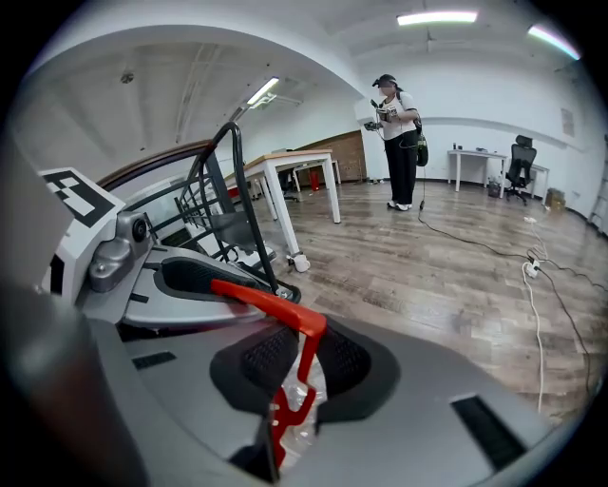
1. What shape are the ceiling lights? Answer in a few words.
Long, narrow strips
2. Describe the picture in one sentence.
A fisheye view from a grey gripper with a red part in its jaws shows a room with a wood-look floor, white-legged tables, a black office chair, cables and a person wearing headgear.
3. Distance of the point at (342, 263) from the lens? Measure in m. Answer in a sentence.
The depth at the point at (342, 263) is 0.94m.
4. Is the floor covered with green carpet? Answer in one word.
No
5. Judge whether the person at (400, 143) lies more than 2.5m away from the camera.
No
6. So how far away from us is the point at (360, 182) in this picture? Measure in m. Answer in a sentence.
The camera sees the point at (360, 182) at a depth of 3.93m.
